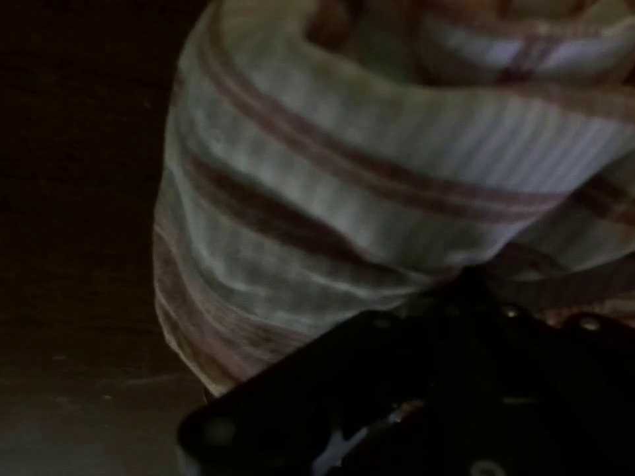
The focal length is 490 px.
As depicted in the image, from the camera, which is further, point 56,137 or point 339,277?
point 56,137

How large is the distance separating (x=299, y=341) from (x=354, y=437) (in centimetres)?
4.1

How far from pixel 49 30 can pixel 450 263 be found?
0.448 feet

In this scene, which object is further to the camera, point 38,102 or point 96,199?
point 96,199

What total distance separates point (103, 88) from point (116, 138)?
17 millimetres

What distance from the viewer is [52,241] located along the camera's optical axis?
0.199m

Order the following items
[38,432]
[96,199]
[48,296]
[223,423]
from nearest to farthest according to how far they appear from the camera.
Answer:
[223,423]
[96,199]
[48,296]
[38,432]

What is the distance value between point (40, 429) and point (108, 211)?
0.151m

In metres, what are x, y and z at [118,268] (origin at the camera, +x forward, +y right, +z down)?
(0.208, -0.081, 0.012)

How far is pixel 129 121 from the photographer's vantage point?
0.171 metres

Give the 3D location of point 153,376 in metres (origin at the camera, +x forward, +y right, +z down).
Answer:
(0.251, -0.081, 0.069)

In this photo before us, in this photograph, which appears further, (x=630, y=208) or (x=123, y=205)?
(x=123, y=205)

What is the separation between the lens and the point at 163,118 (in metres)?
0.171

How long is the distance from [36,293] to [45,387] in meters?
0.064

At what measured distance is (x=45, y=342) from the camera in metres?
0.232

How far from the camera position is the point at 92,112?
169mm

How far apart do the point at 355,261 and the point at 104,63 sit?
103 mm

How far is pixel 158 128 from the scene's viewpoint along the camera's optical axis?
6.80 inches

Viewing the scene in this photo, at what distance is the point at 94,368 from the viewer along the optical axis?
24.4 centimetres

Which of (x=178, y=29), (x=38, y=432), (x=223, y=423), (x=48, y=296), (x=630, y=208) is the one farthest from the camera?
(x=38, y=432)

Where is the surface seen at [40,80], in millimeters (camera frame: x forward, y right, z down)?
(162, -87, -50)

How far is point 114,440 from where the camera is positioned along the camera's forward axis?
11.06 inches

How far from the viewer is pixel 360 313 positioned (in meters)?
0.123
